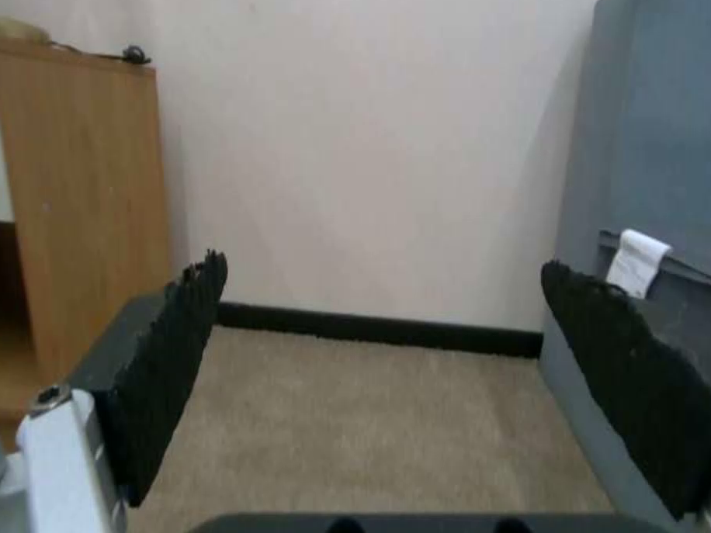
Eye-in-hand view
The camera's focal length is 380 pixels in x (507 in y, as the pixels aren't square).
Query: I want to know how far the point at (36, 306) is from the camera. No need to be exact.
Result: 49 centimetres
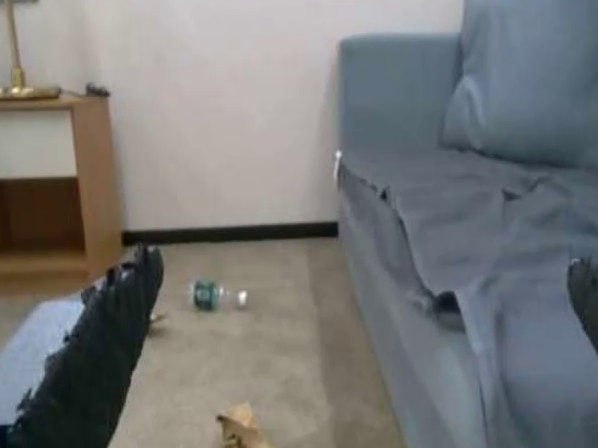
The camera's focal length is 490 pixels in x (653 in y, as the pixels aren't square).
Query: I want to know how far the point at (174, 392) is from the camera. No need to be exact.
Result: 108 centimetres
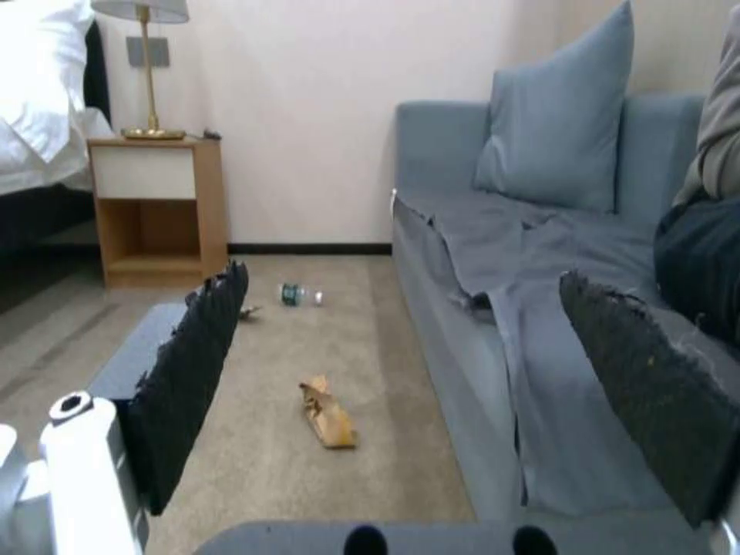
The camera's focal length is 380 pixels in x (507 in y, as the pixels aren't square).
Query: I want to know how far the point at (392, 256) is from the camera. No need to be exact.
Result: 187 centimetres
